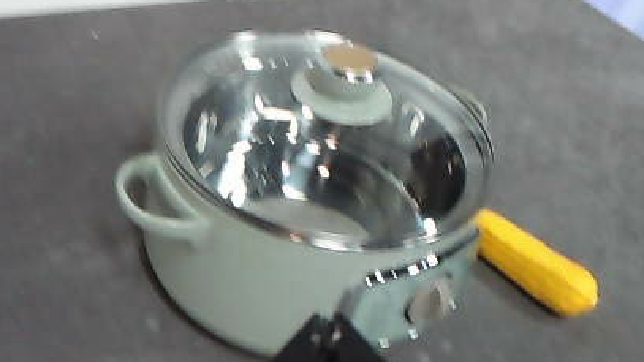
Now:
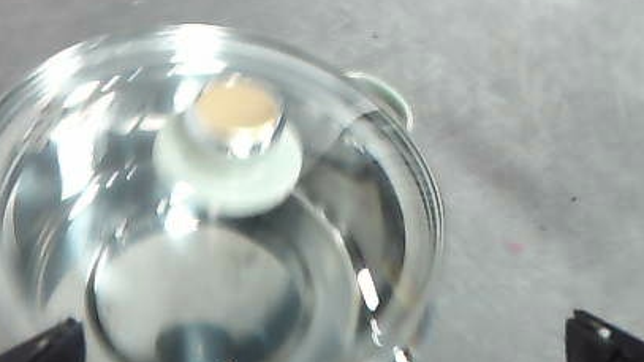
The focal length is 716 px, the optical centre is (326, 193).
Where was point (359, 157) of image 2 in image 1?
[436, 135]
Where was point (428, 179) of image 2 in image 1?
[489, 149]
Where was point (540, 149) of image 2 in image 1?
[610, 196]
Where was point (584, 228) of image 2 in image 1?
[640, 259]
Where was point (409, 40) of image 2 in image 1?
[505, 104]
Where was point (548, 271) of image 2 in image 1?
[600, 282]
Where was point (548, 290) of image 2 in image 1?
[597, 295]
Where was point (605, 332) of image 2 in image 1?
on the gripper
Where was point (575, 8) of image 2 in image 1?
out of view
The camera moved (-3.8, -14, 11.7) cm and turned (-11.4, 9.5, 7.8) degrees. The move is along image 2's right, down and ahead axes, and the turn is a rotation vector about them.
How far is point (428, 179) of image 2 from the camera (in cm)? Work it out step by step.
Match in image 1: (489, 149)
Lens distortion: small
Without the rotation = (489, 149) rotated by (11.4, -9.5, -7.8) degrees = (354, -9)
Shift in y = -9 - 179 = -188 px
Pixels from centre = -9 - 193 = -202 px
Depth = (focal length × move down - pixels from centre × move ahead) / shift = (716 × (-14) - (-202) × 11.7) / (-188) = (-10024 - (-2363.4)) / (-188) = -7660.6 / (-188) = 40.7 cm
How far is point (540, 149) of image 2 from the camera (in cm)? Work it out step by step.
Match in image 1: (610, 196)
Lens distortion: small
Without the rotation = (610, 196) rotated by (11.4, -9.5, -7.8) degrees = (473, 25)
Shift in y = 25 - 149 = -124 px
Pixels from centre = 25 - 193 = -168 px
Depth = (focal length × move down - pixels from centre × move ahead) / shift = (716 × (-14) - (-168) × 11.7) / (-124) = (-10024 - (-1965.6)) / (-124) = -8058.4 / (-124) = 65.0 cm
